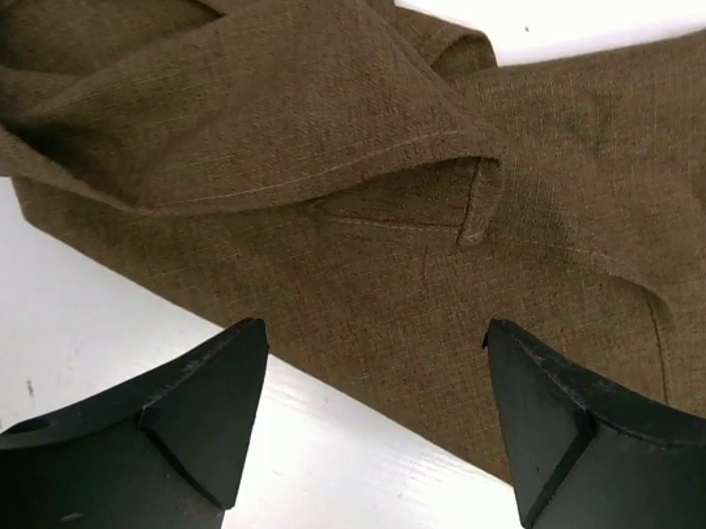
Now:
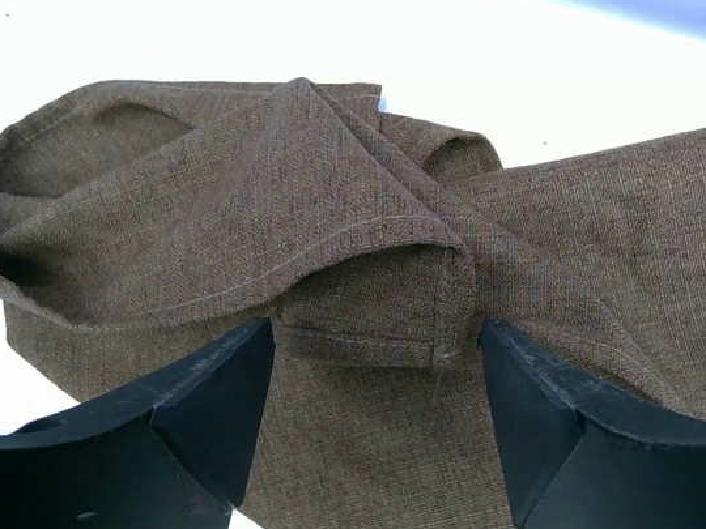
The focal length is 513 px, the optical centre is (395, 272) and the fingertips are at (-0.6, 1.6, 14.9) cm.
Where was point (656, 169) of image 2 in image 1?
[623, 73]
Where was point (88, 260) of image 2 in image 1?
[111, 144]
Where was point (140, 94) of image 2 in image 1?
out of view
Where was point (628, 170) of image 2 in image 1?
[601, 73]
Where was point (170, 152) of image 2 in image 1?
[204, 42]
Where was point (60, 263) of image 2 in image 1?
[79, 145]
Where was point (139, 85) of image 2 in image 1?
out of view
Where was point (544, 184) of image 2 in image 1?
[537, 82]
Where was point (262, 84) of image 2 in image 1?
out of view
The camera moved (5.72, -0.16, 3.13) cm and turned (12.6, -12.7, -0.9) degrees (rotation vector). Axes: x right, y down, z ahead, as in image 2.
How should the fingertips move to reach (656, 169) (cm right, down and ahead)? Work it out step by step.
In image 1: (623, 73)
Lens distortion: small
Without the rotation = (623, 73) rotated by (-12.6, 12.7, 0.9) degrees = (759, 182)
Parallax in x = 759 − 656 = 103 px
Pixels from centre = 759 − 395 = 364 px
Depth = (focal length × move right − pixels from centre × move ahead) ÷ parallax = (513 × 5.72 − 364 × 3.13) ÷ 103 = (2934.36 − 1139.32) ÷ 103 = 1795.04 ÷ 103 = 17.4 cm
Right of the camera = (x − centre x) × depth ÷ focal length = (656 − 395) × 17.4 ÷ 513 = 8.9 cm
Down from the camera = (y − centre y) × depth ÷ focal length = (169 − 272) × 17.4 ÷ 513 = -3.5 cm
Offset = (right, down, depth) − fingertips = (8.9, -3.5, 17.4) − (-0.6, 1.6, 14.9) = (9.5, -5.1, 2.5) cm
Between the fingers? no
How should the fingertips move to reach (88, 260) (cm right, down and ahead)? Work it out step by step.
In image 1: (111, 144)
Lens distortion: small
Without the rotation = (111, 144) rotated by (-12.6, 12.7, 0.9) degrees = (252, 263)
Parallax in x = 252 − 88 = 164 px
Pixels from centre = 252 − 395 = -143 px
Depth = (focal length × move right − pixels from centre × move ahead) ÷ parallax = (513 × 5.72 − (-143) × 3.13) ÷ 164 = (2934.36 − (-447.59)) ÷ 164 = 3381.95 ÷ 164 = 20.6 cm
Right of the camera ≈ -12.5 cm
Down from the camera ≈ -0.5 cm
Offset = (right, down, depth) − fingertips = (-12.5, -0.5, 20.6) − (-0.6, 1.6, 14.9) = (-11.9, -2.1, 5.7) cm
Between the fingers? no
